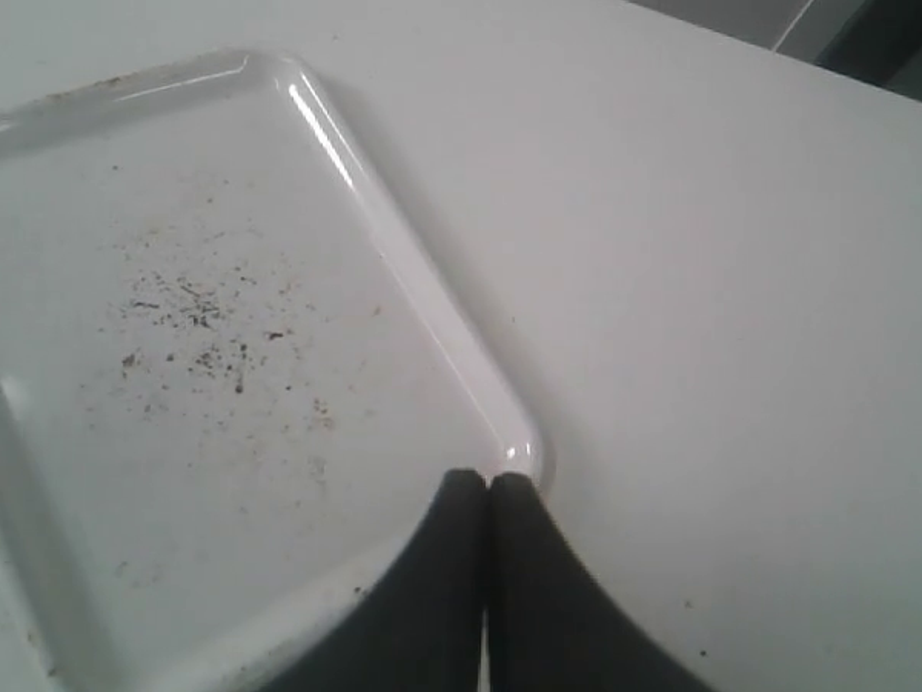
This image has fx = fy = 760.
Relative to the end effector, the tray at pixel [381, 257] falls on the left.
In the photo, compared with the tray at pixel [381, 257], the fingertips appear lower.
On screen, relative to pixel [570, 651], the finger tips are higher.
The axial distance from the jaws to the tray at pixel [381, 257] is 23.6 cm.
